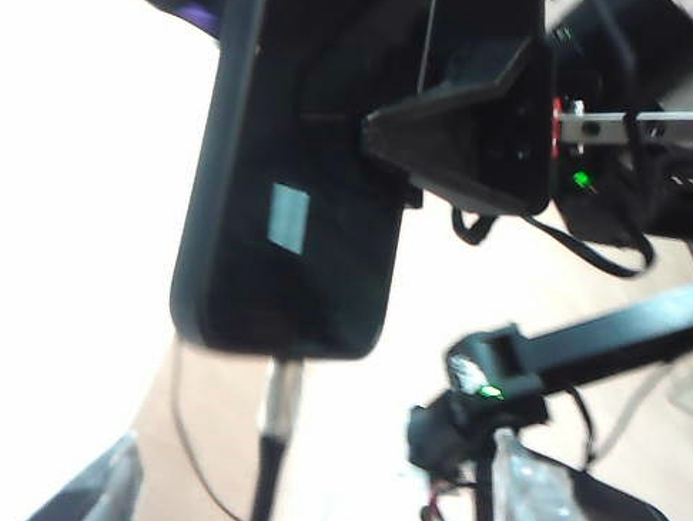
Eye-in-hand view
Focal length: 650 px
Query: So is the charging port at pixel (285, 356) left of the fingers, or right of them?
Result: left
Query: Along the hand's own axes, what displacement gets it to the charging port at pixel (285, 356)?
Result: left 1.5 cm, down 3.5 cm, forward 5.8 cm
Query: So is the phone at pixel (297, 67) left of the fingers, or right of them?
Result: left
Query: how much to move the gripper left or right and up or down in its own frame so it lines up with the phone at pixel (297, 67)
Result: left 1.2 cm, up 3.1 cm
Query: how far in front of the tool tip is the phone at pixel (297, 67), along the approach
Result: 8.8 cm
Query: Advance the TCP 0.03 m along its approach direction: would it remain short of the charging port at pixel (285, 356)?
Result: yep
